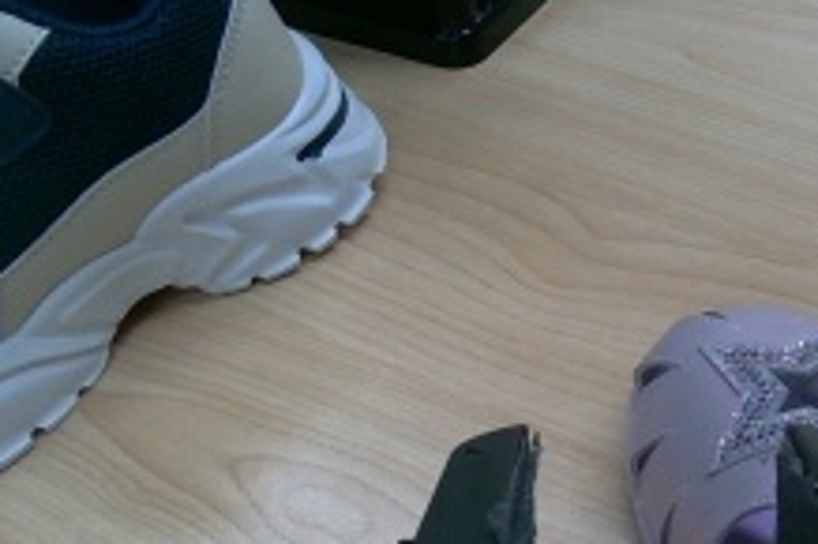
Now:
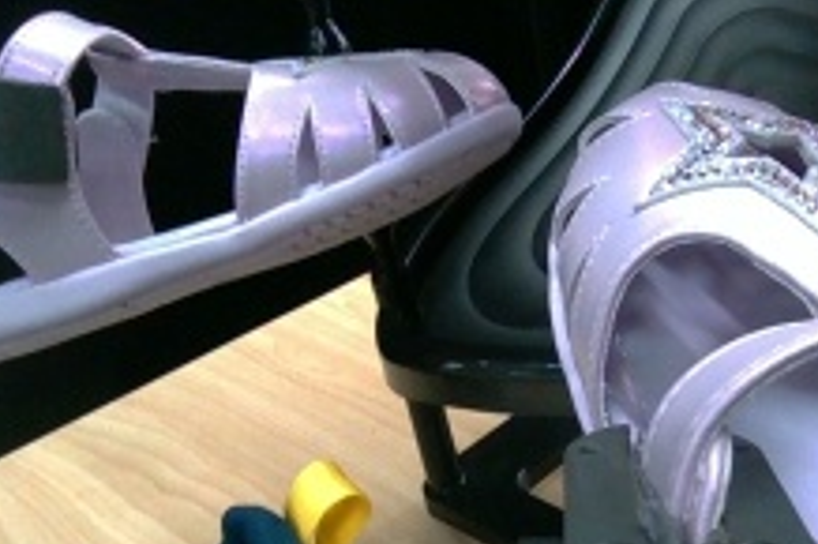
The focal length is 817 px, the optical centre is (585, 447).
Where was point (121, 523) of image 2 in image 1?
out of view
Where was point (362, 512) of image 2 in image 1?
out of view
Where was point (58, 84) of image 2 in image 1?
out of view
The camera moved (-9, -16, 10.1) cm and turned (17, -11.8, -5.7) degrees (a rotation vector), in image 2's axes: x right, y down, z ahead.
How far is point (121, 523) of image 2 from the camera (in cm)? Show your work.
Match in image 1: out of view, so can't triangulate
Depth ≈ 41.2 cm
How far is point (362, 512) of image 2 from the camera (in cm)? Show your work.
Match in image 1: out of view, so can't triangulate
Depth ≈ 24.4 cm
